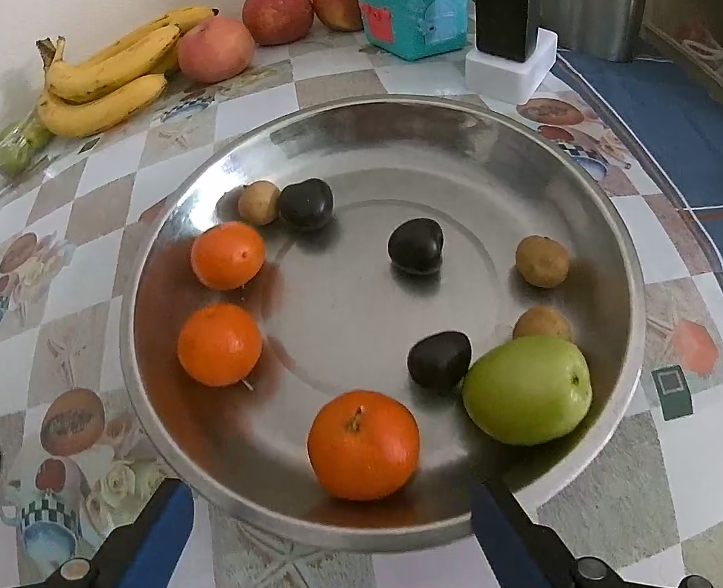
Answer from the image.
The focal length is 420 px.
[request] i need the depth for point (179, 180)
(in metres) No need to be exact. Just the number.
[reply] 0.27
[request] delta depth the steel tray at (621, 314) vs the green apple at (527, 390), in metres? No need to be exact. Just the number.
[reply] 0.03
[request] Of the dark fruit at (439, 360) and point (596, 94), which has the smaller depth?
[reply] dark fruit at (439, 360)
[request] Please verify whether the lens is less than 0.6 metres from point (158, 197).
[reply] Yes
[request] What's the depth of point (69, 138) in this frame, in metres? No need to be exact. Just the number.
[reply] 0.38
